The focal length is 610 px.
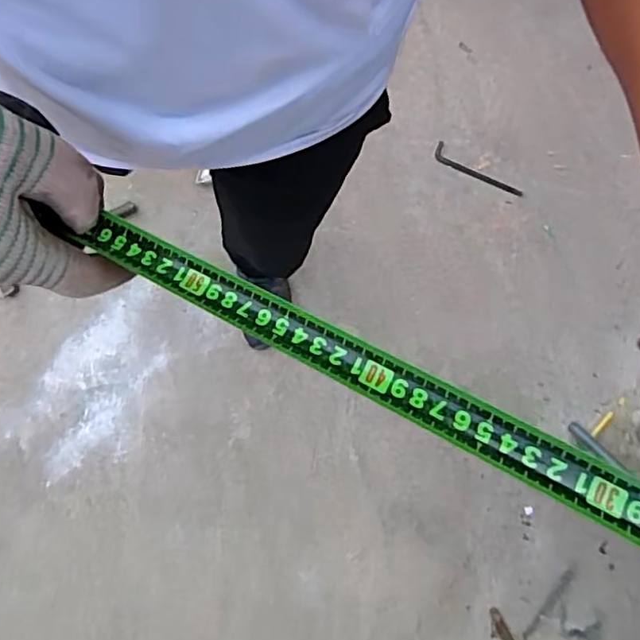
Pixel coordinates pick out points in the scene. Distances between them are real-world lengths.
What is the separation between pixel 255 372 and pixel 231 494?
244 mm

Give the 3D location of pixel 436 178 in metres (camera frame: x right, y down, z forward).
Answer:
(0.263, -0.324, 1.345)

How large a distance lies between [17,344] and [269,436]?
540mm

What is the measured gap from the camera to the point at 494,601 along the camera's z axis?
1316 mm

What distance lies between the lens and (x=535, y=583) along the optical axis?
4.357 ft

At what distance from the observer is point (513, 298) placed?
4.472 ft

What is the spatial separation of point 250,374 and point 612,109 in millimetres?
1054

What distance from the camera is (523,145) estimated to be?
4.549 feet

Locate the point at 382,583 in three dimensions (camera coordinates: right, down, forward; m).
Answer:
(0.124, 0.509, 1.289)

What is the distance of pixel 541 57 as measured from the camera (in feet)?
4.64

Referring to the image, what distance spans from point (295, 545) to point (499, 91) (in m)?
1.10

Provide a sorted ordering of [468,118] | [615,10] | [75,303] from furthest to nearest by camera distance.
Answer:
[468,118], [75,303], [615,10]

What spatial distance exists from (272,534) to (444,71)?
109.0 cm

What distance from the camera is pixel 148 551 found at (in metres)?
1.25

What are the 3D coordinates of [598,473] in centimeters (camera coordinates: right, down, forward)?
(10.8, 5.8, 24.8)

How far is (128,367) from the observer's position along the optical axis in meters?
1.25

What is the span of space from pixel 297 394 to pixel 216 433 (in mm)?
179

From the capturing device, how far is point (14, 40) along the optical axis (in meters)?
0.28

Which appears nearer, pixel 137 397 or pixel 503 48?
pixel 137 397

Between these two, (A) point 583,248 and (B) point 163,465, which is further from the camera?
(A) point 583,248

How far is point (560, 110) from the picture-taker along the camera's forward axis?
4.593 ft

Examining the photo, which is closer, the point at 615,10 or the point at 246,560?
the point at 615,10

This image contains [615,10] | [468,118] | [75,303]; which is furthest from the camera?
[468,118]
